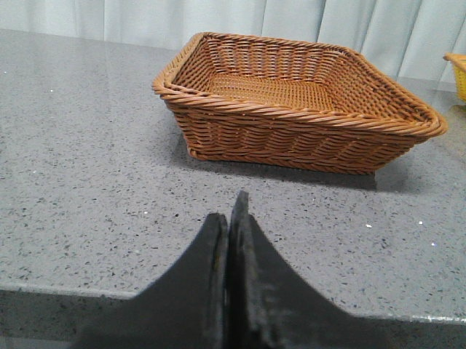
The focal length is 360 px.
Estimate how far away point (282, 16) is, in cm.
71.5
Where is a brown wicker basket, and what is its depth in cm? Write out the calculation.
Pixel: (291, 123)
Opposite edges: (153, 91), (443, 118)
Span in pixels = √((443 − 153)² + (118 − 91)²) = 291 px
Real span ≈ 23.3 cm
Distance = focal length × real span / span in pixels = 360 × 23.3 / 291 = 28.8 cm
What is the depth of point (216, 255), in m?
0.092
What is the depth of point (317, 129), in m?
0.274
